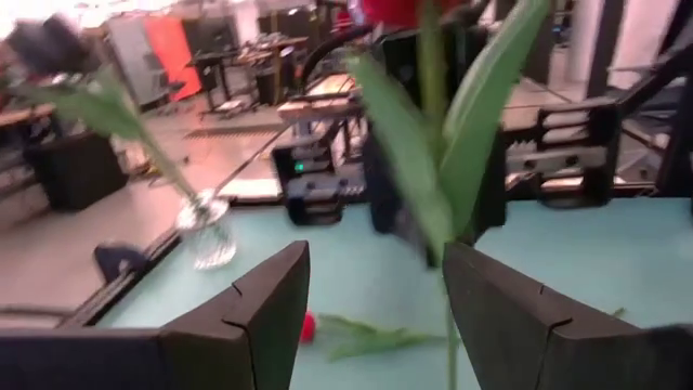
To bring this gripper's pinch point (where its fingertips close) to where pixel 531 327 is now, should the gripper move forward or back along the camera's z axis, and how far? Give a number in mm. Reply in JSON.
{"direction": "back", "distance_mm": 45}

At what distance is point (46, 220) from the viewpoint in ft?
9.426

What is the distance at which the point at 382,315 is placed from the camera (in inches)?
14.73

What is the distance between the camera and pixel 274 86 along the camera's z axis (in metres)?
5.180

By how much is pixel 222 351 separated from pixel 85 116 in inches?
17.05

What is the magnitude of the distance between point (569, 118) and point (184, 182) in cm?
44.3

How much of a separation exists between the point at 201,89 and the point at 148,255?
550.3 cm

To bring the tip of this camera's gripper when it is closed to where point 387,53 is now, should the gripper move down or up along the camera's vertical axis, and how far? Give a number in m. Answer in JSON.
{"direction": "up", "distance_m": 0.093}

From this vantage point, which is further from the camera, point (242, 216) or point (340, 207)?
point (242, 216)

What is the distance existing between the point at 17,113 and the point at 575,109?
3831 mm

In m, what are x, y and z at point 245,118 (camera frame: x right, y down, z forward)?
(-1.514, -1.163, 5.129)

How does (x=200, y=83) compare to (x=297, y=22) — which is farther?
(x=200, y=83)

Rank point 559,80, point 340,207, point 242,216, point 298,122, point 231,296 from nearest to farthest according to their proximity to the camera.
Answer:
point 231,296
point 340,207
point 242,216
point 298,122
point 559,80

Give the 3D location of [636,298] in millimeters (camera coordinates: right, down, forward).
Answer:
(293, 102, 353)

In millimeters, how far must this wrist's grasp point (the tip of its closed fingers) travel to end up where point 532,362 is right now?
53

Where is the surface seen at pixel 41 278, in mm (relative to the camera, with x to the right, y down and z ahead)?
(-1859, 489, 2101)

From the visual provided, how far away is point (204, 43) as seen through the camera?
16.447 ft

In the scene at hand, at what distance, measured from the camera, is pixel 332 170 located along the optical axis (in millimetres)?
208

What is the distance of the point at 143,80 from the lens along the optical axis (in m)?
5.288

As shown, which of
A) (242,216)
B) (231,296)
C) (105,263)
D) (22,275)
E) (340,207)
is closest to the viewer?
(231,296)

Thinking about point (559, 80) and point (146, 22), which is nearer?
point (559, 80)

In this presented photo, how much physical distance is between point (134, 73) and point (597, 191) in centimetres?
635.3

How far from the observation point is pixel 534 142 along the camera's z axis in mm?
185

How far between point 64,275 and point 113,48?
437.0 centimetres

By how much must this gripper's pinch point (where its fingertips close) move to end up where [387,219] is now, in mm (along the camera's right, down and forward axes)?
(10, -8, 72)

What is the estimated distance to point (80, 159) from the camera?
2960 mm

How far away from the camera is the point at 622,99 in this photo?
1.456 ft
